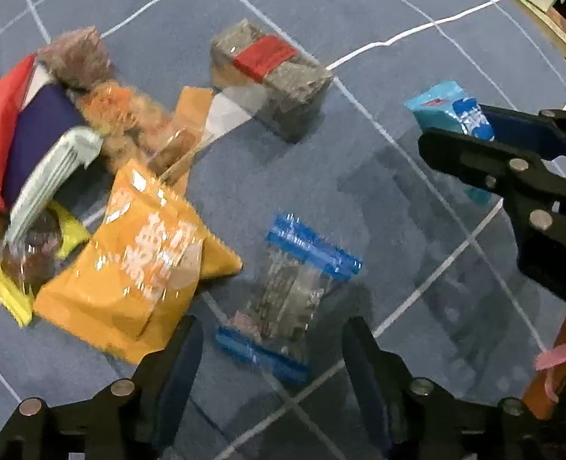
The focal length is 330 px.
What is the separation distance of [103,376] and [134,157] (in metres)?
0.10

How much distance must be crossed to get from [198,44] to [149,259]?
0.468 ft

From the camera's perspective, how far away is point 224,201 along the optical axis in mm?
154

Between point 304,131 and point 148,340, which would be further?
point 304,131

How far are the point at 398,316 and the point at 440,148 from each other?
8.0cm

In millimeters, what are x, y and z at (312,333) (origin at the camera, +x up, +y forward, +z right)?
(-46, 142, 13)

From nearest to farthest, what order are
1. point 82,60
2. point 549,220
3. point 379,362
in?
point 549,220 → point 379,362 → point 82,60

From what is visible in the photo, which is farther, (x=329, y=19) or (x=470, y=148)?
(x=329, y=19)

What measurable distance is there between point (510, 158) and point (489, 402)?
135 mm

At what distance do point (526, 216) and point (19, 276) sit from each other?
195 mm

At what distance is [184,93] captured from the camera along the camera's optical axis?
16.8cm

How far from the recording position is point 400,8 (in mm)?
209

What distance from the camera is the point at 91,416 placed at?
6.0 cm

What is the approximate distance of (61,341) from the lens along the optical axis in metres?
0.12

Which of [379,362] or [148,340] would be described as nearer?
[379,362]

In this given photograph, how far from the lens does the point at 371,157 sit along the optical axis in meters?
0.17

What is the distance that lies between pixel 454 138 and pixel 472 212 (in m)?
0.07

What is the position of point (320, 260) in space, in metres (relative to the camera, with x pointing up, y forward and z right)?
(-0.012, 0.127, 0.014)

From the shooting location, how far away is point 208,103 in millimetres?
168

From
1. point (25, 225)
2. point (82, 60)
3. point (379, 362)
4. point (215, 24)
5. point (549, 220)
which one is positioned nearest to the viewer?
point (549, 220)

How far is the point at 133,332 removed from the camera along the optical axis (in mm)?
118

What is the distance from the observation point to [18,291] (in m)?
0.12

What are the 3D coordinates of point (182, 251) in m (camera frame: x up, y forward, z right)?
(-0.008, 0.117, -0.037)
